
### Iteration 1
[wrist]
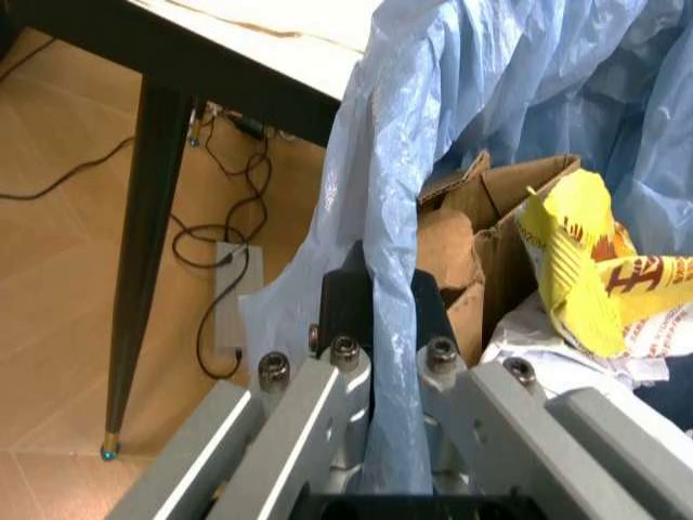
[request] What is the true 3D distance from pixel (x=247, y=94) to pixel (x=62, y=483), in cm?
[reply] 76.1
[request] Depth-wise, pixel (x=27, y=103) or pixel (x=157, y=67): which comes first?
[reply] pixel (x=157, y=67)

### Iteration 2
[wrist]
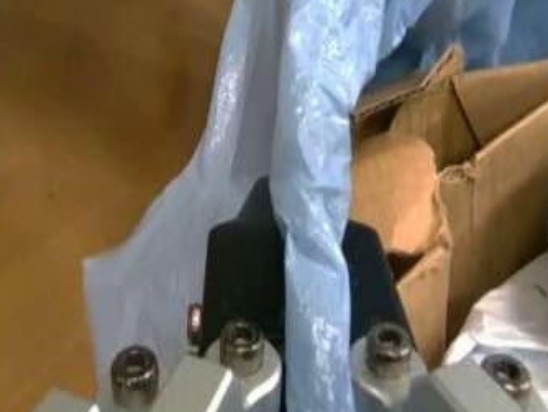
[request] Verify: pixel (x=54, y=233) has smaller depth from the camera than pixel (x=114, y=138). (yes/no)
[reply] Yes
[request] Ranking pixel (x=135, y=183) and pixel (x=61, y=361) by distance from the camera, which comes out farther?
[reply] pixel (x=135, y=183)
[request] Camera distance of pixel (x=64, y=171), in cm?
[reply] 101.3

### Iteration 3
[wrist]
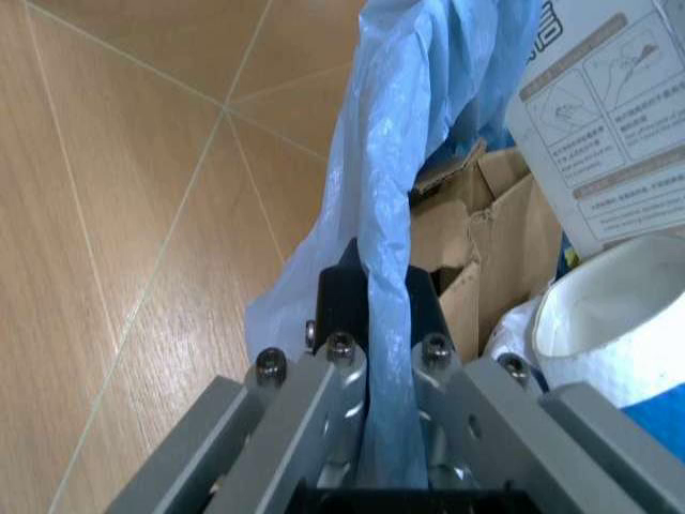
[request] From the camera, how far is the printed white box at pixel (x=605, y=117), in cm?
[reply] 11.7
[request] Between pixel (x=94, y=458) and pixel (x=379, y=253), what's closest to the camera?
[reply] pixel (x=379, y=253)
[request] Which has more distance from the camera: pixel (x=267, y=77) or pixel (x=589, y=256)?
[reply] pixel (x=267, y=77)
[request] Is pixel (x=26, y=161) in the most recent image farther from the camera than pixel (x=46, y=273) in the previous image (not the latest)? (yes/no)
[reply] No
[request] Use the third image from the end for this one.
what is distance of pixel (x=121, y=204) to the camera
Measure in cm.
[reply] 98.7
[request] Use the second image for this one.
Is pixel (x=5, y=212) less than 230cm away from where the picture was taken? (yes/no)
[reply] Yes
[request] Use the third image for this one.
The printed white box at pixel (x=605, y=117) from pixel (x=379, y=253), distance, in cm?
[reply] 9.2
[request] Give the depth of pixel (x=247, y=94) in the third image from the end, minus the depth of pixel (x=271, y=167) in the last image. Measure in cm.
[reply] -8.8
